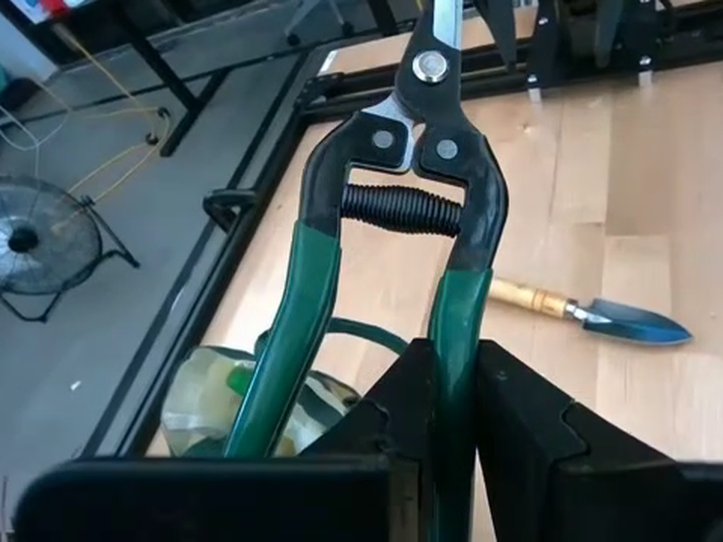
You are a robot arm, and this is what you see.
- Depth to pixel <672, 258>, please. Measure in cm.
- 34.8 centimetres
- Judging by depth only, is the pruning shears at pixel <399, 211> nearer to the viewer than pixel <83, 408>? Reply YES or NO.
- YES
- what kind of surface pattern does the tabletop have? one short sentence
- It has a light wood grain with visible seams between the boards.
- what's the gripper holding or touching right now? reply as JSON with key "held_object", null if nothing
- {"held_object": "pruning shears"}
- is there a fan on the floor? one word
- Yes
